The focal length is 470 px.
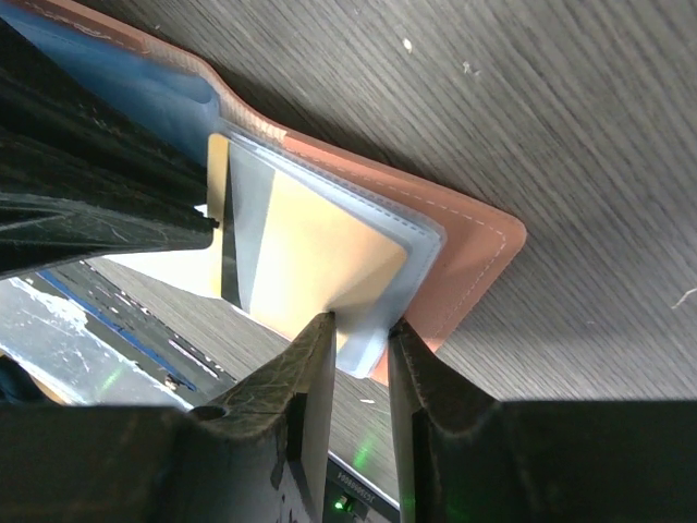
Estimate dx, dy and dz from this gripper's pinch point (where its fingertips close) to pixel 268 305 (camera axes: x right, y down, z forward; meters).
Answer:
(-0.030, -0.005, 0.007)

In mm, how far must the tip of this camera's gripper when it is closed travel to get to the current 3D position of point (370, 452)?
148

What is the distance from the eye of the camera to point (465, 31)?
79 millimetres

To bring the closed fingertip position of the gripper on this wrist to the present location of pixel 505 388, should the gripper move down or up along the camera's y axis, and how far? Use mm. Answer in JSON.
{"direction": "down", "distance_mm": 22}

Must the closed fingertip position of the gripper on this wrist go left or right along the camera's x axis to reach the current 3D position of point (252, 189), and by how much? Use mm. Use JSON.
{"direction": "left", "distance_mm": 28}

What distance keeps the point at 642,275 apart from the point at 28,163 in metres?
0.124

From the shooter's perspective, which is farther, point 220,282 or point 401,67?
point 220,282

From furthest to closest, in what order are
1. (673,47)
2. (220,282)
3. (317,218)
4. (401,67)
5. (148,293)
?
1. (148,293)
2. (220,282)
3. (317,218)
4. (401,67)
5. (673,47)

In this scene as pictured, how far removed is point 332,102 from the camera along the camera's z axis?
103mm

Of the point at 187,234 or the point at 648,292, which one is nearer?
the point at 648,292

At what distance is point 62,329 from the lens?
0.382 metres

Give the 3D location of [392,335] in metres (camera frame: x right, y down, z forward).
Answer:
(0.012, 0.020, 0.130)

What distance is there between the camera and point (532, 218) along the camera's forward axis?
0.100m

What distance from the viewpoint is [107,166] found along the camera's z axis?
0.112 metres

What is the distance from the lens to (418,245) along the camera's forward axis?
107 mm

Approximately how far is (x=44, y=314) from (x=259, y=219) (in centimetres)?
32.8

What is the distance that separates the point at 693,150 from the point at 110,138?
115 millimetres

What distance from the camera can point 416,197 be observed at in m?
0.104

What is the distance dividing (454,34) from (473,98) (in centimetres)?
1.2

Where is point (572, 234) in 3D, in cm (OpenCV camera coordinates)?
(4.8, -0.6, 9.8)

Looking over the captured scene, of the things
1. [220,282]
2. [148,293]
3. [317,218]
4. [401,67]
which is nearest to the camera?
[401,67]

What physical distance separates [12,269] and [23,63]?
53 millimetres

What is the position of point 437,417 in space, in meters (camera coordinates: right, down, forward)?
(0.013, 0.023, 0.067)

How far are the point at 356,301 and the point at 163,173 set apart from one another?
2.36 inches

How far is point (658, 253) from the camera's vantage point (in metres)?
0.091

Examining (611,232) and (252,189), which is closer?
(611,232)

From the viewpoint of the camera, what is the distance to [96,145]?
0.349 ft
